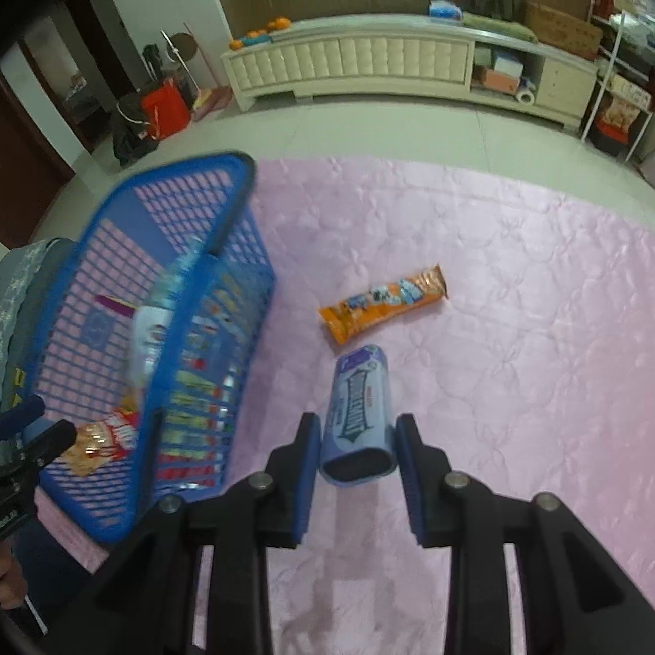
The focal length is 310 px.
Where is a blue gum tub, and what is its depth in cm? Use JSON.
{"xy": [358, 413], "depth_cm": 11.3}
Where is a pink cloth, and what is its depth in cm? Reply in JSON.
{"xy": [558, 328], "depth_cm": 24.1}
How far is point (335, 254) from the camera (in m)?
0.29
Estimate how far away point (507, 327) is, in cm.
24.6
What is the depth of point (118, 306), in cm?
19.7
